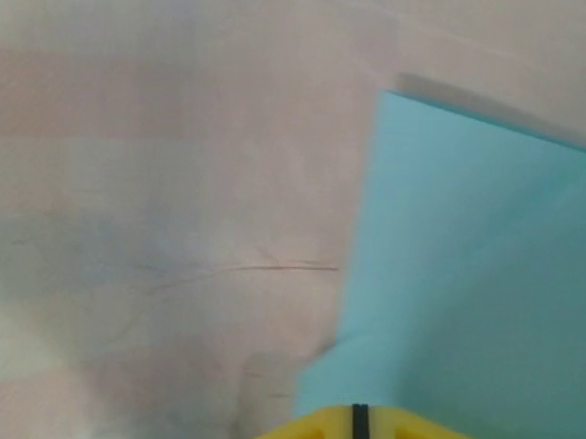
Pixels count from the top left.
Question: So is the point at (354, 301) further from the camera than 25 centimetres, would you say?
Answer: No.

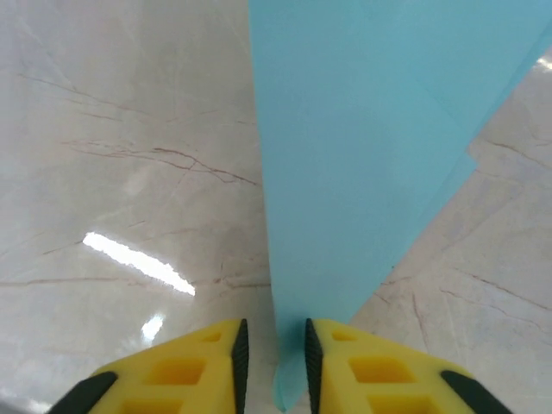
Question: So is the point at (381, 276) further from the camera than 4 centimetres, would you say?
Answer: Yes.

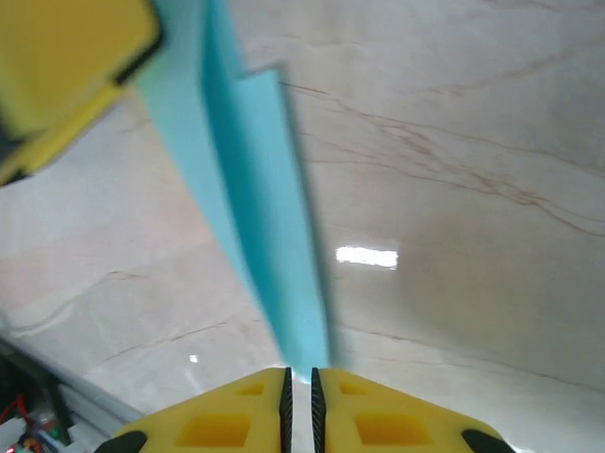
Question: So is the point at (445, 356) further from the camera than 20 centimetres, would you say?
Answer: No.

